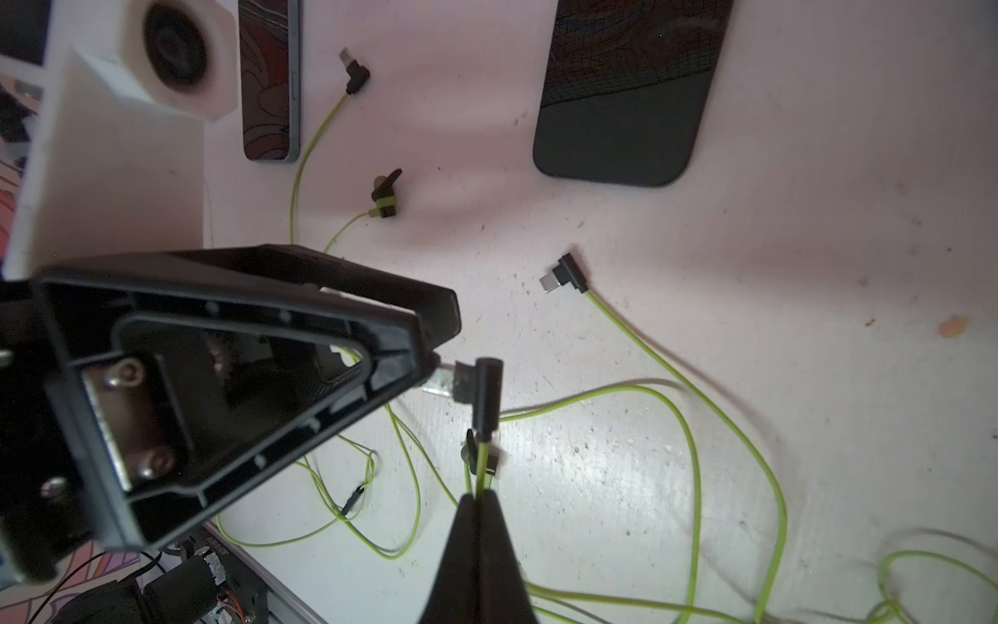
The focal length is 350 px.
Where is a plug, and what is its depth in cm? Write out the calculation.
Location: (566, 274)
Opposite edges: (547, 292), (581, 269)
Span in the image = √((581 − 547)² + (292 − 269)²) = 41 px
Real span ≈ 2.1 cm
Distance from the camera = focal length × real span ÷ span in the image = 350 × 2.1 ÷ 41 = 17.9 cm
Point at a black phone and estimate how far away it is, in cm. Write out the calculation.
Location: (632, 59)
Opposite edges: (546, 71), (705, 98)
Span in the image = √((705 − 546)² + (98 − 71)²) = 161 px
Real span ≈ 7.3 cm
Distance from the camera = focal length × real span ÷ span in the image = 350 × 7.3 ÷ 161 = 15.9 cm
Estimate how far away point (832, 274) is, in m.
0.134
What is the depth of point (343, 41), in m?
0.248
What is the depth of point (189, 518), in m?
0.094
